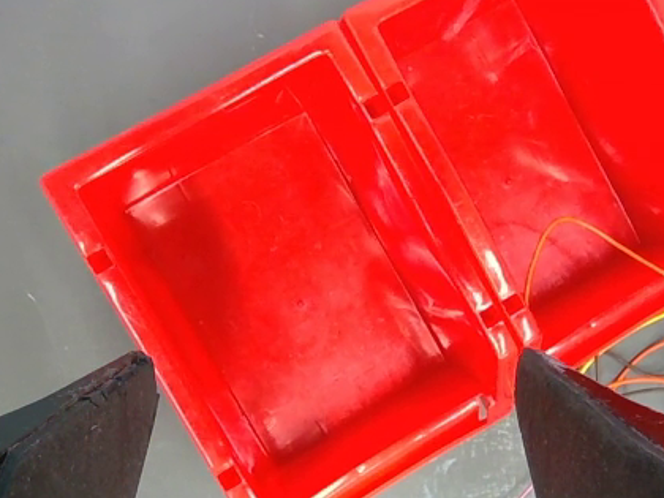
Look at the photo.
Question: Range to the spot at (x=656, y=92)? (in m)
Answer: It's 0.263 m away.

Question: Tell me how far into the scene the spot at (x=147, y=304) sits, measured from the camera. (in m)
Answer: I'd say 0.222 m.

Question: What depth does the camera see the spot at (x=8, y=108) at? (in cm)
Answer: Roughly 28.4 cm from the viewpoint.

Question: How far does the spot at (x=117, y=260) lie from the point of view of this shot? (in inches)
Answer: Looks like 8.4 in.

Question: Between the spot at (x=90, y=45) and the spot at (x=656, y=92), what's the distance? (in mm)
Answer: The distance is about 251 mm.

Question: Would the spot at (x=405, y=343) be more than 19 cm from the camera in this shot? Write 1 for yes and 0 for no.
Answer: 1

